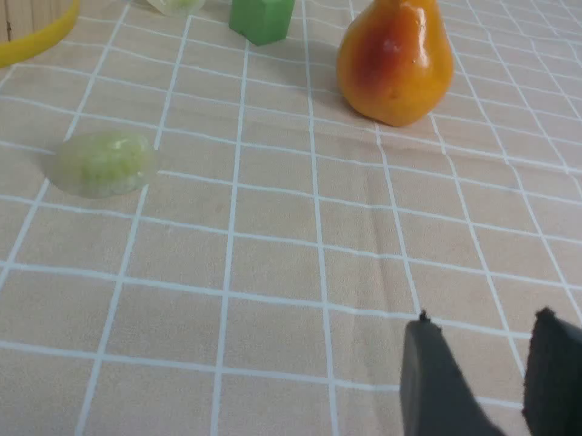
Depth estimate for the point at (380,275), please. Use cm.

29.0 cm

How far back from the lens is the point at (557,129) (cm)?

46.0 cm

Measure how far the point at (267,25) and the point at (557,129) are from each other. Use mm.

249 mm

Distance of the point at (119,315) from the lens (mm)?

235 mm

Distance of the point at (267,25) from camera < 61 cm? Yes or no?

Yes

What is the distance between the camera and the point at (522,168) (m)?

0.403 m

